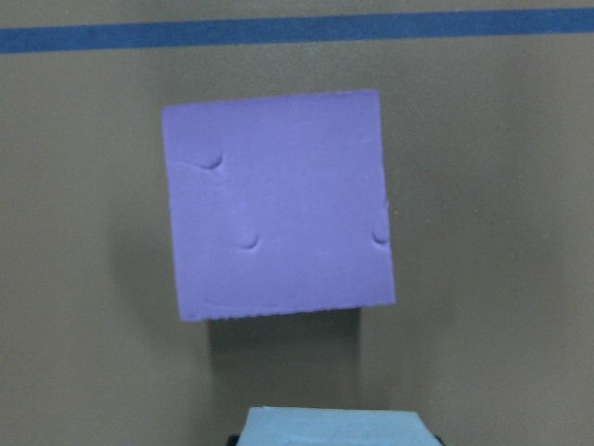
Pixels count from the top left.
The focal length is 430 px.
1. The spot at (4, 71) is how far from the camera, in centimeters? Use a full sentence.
Seen from the camera, the spot at (4, 71) lies at a depth of 17.5 cm.
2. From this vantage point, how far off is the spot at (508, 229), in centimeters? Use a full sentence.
The estimated depth of the spot at (508, 229) from the camera is 17.9 cm.
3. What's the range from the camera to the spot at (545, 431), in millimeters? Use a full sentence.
The spot at (545, 431) appears at a camera distance of 183 mm.
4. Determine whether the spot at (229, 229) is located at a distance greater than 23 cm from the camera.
No
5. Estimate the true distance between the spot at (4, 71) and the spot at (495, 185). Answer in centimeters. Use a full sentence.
Measured in 3D, the distance from the spot at (4, 71) to the spot at (495, 185) is 20.8 cm.
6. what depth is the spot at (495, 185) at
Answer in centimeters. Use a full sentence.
The range from the camera to the spot at (495, 185) is 17.8 cm.
